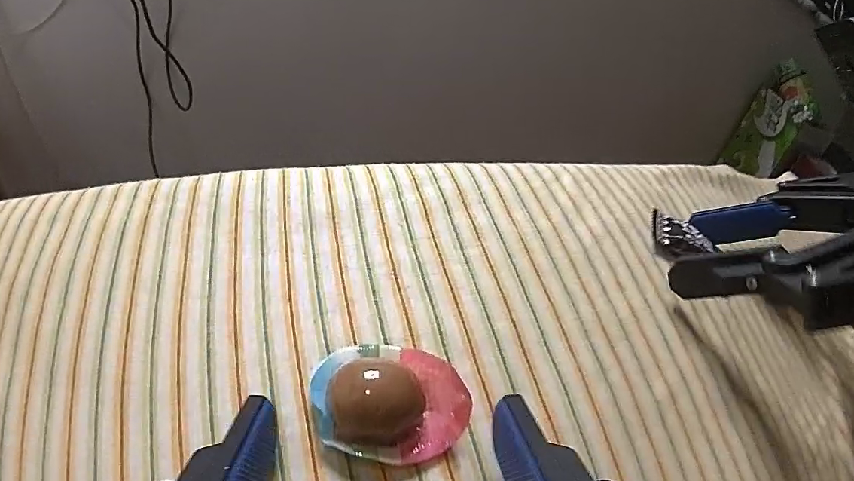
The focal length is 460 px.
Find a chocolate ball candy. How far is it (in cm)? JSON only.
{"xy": [375, 397], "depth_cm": 12.4}
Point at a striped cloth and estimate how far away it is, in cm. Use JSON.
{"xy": [69, 343], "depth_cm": 13.2}
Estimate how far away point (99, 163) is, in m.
0.484
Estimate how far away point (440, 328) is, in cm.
15.8
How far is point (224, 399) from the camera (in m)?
0.131
